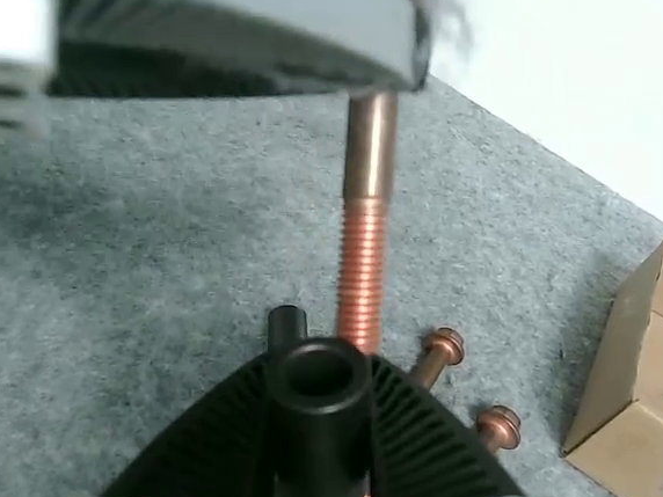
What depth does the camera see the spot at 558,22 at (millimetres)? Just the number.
410
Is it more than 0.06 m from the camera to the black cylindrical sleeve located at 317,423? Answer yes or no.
Yes.
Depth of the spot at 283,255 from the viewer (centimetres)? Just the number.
27.9
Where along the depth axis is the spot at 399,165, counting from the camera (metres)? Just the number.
0.371
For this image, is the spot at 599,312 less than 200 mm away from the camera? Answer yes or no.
No.
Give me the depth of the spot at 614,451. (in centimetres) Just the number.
21.0
